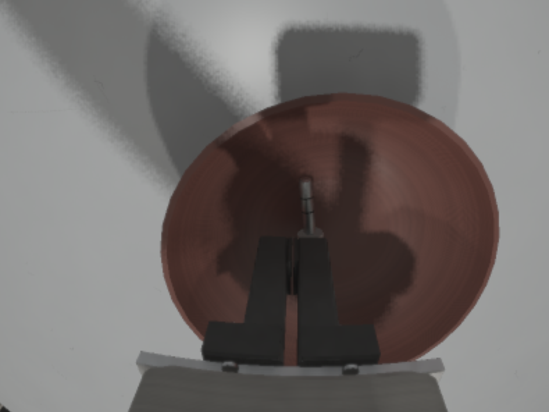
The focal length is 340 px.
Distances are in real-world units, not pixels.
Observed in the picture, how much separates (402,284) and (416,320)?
0.023 metres

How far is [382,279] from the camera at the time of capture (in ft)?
0.631

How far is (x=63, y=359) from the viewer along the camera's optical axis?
26.0 cm

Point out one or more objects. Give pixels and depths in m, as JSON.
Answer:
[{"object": "bowl", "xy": [369, 206], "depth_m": 0.176}]

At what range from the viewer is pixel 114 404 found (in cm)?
28.2

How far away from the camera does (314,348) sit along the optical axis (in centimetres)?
9.9

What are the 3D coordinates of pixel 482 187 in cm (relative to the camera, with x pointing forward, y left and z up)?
(12.9, -9.0, 0.6)

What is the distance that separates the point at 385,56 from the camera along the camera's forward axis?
0.148m

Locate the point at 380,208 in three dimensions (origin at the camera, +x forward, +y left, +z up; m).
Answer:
(0.176, -0.056, -0.002)

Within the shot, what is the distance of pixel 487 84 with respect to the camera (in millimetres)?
149

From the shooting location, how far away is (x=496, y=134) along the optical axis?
0.525ft

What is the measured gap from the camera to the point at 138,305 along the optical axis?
0.219 meters

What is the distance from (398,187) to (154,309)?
174mm

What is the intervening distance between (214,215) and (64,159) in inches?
4.06
